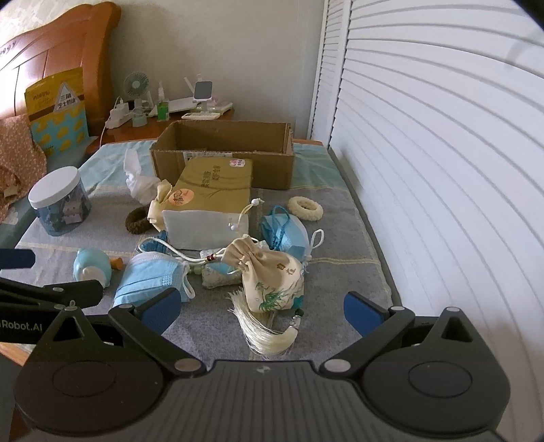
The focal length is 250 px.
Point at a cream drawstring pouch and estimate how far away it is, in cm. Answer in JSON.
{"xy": [272, 278], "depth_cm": 23.2}
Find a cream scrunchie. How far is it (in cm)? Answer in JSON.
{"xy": [303, 207], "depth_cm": 31.7}
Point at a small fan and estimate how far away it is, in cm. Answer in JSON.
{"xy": [136, 83], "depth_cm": 70.0}
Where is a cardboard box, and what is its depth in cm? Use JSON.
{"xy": [265, 143], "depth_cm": 46.7}
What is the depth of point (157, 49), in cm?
78.2
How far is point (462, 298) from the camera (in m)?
0.159
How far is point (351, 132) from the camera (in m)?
0.441
